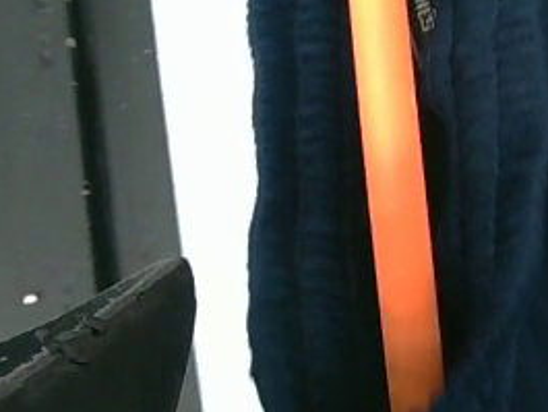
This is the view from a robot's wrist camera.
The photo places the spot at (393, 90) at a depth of 15.9 centimeters.
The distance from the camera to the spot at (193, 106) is 42.7 centimeters.
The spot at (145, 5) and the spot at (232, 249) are 13.8 centimeters apart.
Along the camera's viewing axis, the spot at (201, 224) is 41.7 centimeters out.
